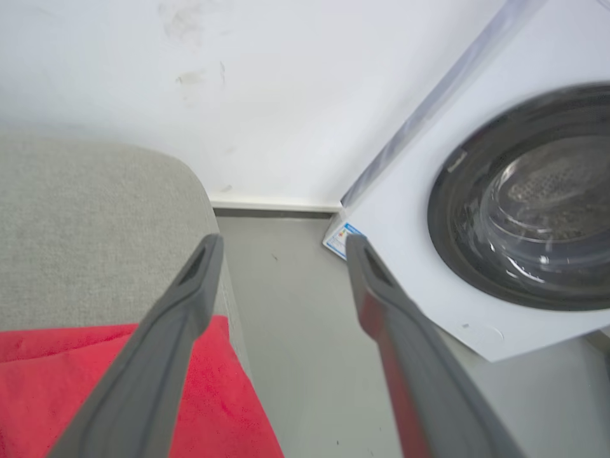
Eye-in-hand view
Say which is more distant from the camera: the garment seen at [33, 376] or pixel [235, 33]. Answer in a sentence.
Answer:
Comparing the garment seen at [33, 376] with pixel [235, 33], the object at greater depth is pixel [235, 33].
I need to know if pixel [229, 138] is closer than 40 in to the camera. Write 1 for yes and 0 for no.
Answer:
1
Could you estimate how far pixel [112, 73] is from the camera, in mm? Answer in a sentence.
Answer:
The distance from the camera to pixel [112, 73] is 442 mm.
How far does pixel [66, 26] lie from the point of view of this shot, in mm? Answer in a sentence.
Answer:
From the lens, pixel [66, 26] is about 377 mm away.
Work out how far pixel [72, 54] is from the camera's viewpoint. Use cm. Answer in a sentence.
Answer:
Seen from the camera, pixel [72, 54] lies at a depth of 40.4 cm.
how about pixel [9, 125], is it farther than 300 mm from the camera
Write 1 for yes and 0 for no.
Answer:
1
